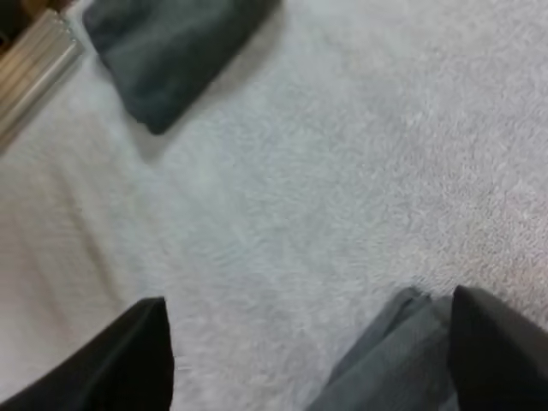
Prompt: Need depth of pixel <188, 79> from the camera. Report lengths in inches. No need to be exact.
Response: 16 in

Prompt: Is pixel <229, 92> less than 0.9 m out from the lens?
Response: yes

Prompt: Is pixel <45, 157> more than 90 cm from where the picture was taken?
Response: no

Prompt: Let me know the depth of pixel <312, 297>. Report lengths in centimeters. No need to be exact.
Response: 32 cm

